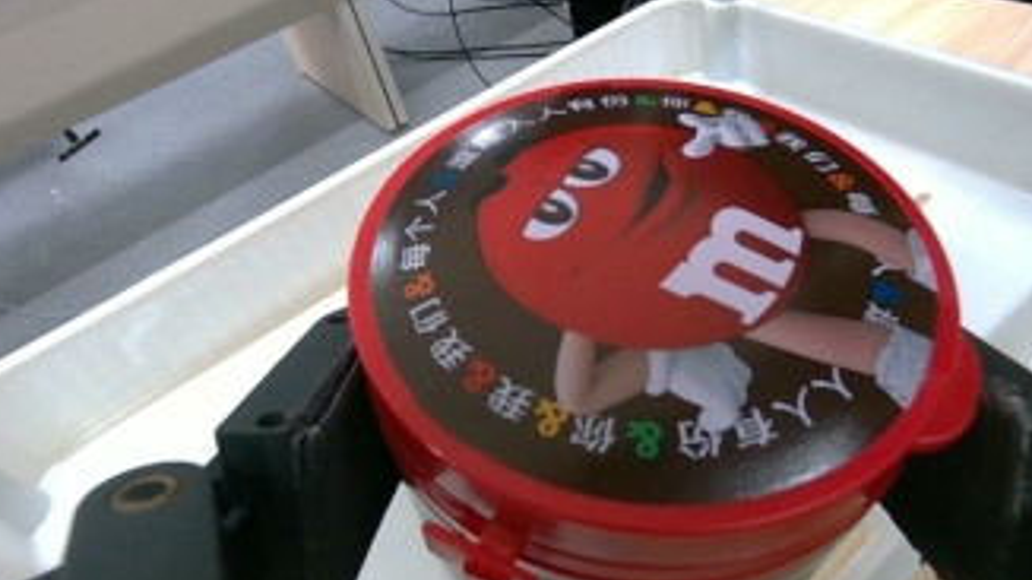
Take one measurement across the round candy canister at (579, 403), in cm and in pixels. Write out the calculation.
Real size ≈ 7.0 cm
Edge pixels: (435, 547), (843, 140)
Size in pixels = √((843 − 435)² + (547 − 140)²) = 576 px
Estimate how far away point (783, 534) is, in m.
0.061
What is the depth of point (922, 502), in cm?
8.5
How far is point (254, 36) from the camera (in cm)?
132.8
